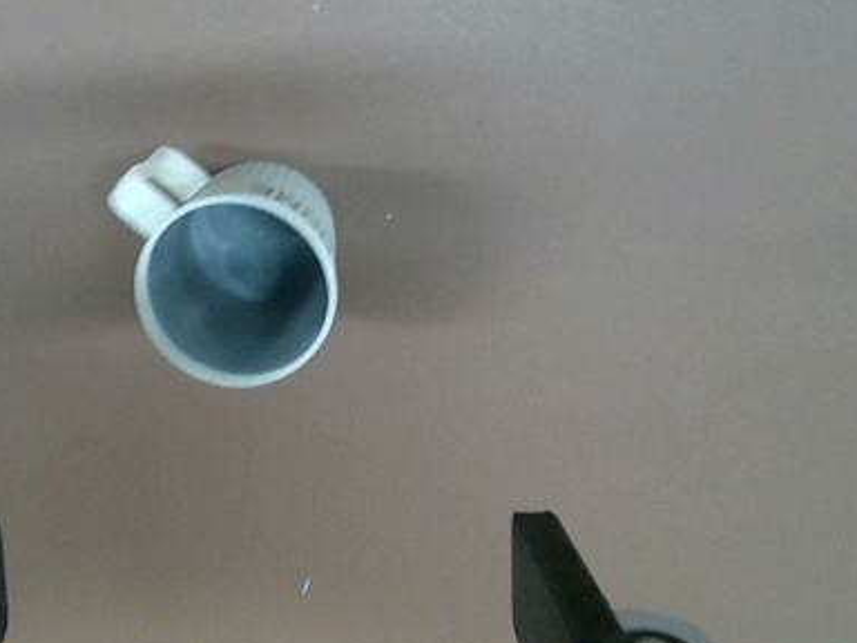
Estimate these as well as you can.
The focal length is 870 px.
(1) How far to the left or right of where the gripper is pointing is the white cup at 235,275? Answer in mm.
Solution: left: 29 millimetres
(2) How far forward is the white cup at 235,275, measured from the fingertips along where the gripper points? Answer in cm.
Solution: 28.3 centimetres
